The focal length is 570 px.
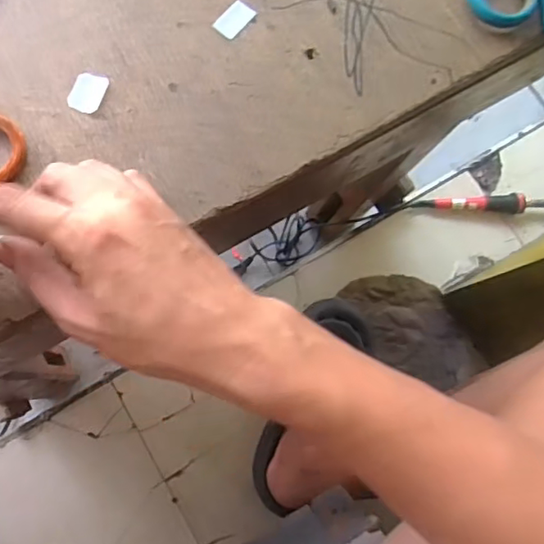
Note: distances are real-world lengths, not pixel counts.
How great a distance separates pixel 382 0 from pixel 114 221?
0.239 m

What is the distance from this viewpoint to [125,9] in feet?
1.123

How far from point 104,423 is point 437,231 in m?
0.546

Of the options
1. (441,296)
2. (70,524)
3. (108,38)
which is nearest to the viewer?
(108,38)

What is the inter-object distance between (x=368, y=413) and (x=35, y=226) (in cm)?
17.1

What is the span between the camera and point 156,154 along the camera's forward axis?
328mm

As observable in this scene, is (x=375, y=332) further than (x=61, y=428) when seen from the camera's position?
Yes

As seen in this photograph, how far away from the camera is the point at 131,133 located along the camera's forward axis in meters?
0.329

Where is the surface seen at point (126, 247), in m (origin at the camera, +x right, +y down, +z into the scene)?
(-0.064, -0.011, 0.243)

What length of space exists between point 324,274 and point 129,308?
23.92 inches

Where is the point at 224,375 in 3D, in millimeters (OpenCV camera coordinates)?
(-22, 45, 255)

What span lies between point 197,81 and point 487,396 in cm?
31.9

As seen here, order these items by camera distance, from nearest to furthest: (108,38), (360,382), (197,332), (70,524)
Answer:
(197,332), (360,382), (108,38), (70,524)

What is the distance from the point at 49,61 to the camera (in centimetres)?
32.9

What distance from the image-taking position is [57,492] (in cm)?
73.8

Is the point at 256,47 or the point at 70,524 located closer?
the point at 256,47

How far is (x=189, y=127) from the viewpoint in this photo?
334 mm

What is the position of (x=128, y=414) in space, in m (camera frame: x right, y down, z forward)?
(-0.194, 0.191, 0.760)

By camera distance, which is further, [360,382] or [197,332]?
[360,382]

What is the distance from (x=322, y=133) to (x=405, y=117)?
54 millimetres

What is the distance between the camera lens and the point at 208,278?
10.43 inches

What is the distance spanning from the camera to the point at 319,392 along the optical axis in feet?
0.863

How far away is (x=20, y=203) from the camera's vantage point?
0.797 feet
